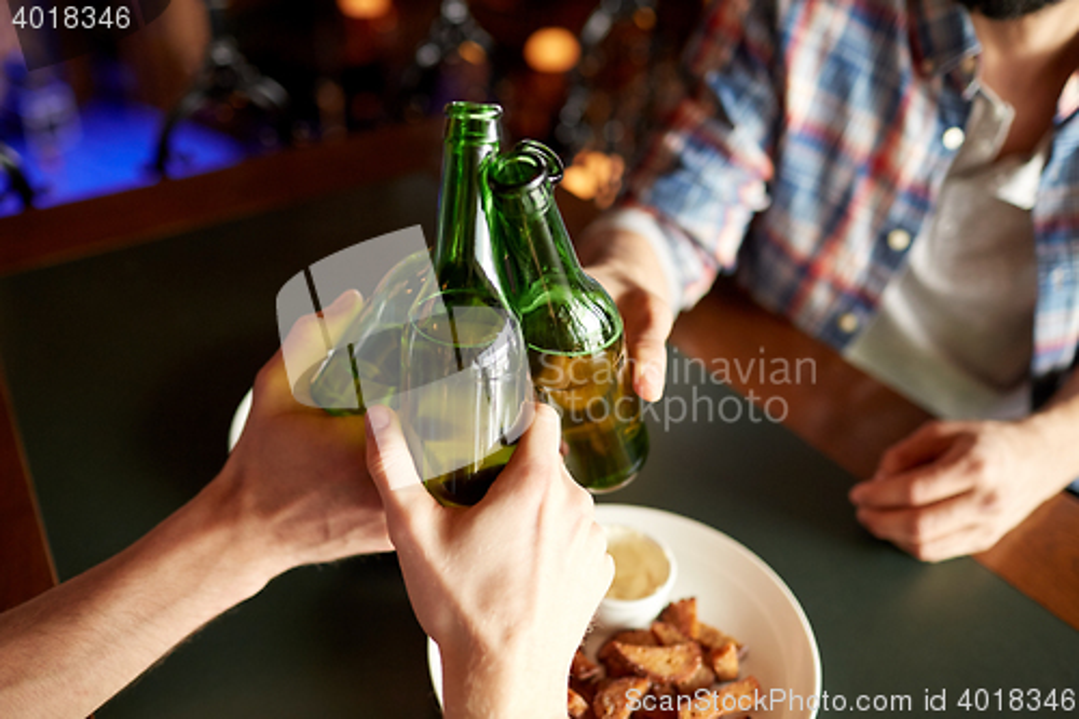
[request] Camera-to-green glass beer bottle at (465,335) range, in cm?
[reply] 57.0
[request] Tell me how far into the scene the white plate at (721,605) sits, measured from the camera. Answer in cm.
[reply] 70.6
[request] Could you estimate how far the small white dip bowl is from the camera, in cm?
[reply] 69.1
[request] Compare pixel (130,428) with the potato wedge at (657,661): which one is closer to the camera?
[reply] potato wedge at (657,661)
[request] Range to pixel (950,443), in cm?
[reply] 79.8
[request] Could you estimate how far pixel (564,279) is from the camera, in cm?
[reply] 64.9
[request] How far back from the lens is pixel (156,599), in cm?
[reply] 65.5
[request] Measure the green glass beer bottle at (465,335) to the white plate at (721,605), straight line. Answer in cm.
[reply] 26.9
